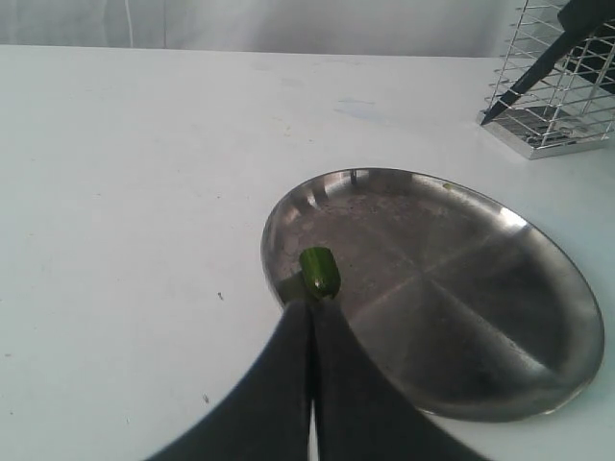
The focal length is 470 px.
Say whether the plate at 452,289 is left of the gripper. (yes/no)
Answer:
no
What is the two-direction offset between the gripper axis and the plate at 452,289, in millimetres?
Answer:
right: 110; down: 113
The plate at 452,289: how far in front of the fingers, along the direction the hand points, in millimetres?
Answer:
218
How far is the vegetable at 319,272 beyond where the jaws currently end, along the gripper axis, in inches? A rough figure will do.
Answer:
8
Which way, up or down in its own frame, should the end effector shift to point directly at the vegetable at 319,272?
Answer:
down
